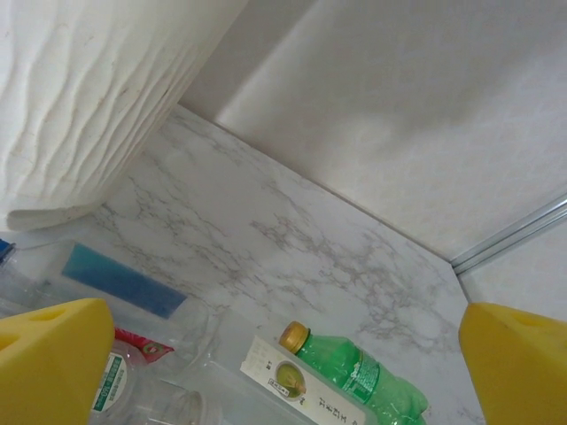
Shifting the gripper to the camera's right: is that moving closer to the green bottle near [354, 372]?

yes

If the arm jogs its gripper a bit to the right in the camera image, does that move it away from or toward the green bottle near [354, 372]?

toward

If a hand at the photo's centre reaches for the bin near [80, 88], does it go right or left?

left

